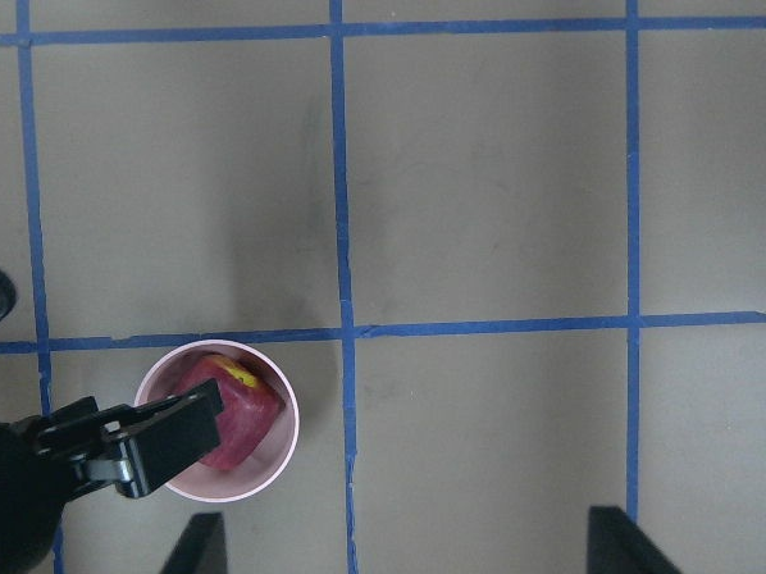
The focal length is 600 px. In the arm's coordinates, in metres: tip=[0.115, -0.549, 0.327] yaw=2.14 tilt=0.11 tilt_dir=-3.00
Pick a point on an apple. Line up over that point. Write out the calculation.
Apple: at (251, 404)
Where the gripper would land: (360, 377)
Error right in the image ~ -0.083 m
Error up in the image ~ -0.012 m
Image right, in the arm's axes = (cos(yaw), sin(yaw)) = (cos(2.14), sin(2.14)) = (-0.539, 0.842)
Image up, in the arm's axes = (-sin(yaw), cos(yaw)) = (-0.842, -0.539)
Move = error right * image right + error up * image up = -0.083 * (-0.539, 0.842) + (-0.012) * (-0.842, -0.539) = (0.055, -0.063) m
Goal = tip + move = (0.115, -0.549) + (0.055, -0.063) = (0.170, -0.612) m
Length of the move = sqrt(0.055**2 + (-0.063)**2) = 0.084 m
Already lined up (within 0.02 m)? 0.084 >= 0.02, so no
